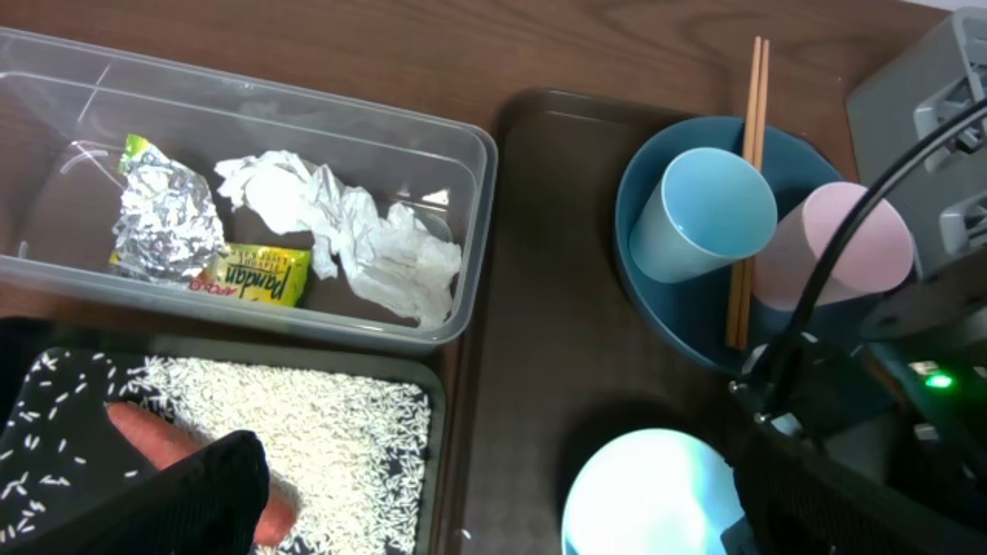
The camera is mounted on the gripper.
gap fingertips the large round blue plate at <683, 307>: 12in.
the pink cup at <872, 269> or the brown serving tray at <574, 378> nearest fingertips: The brown serving tray.
the light blue cup at <707, 221> left-right offset from the fingertips: 6in to the right.
the light blue cup at <707, 221> depth: 14in.
